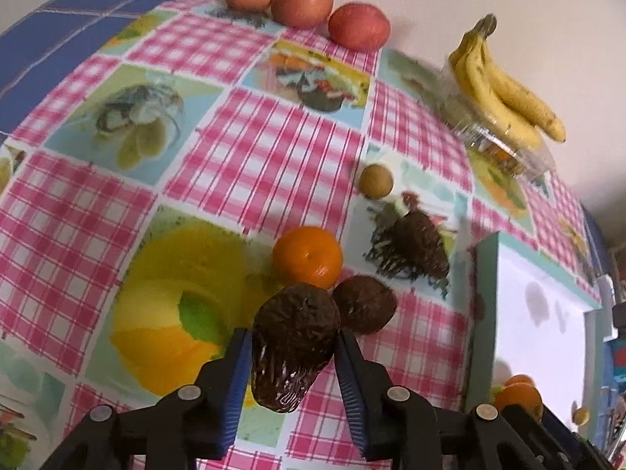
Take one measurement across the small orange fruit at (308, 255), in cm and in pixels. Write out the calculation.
Real size ~ 3.8 cm
Opposite edges: (273, 250), (342, 261)
Size in pixels = sqrt((342 - 273)**2 + (261 - 250)**2) = 70 px
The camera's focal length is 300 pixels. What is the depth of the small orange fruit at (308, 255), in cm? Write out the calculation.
Distance = focal length * real size / size in pixels = 300 * 3.8 / 70 = 16.3 cm
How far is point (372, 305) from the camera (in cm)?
16.0
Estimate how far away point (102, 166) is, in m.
0.172
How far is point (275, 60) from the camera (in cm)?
25.2
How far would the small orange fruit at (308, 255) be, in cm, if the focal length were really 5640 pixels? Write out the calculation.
Distance = focal length * real size / size in pixels = 5640 * 3.8 / 70 = 306.2 cm
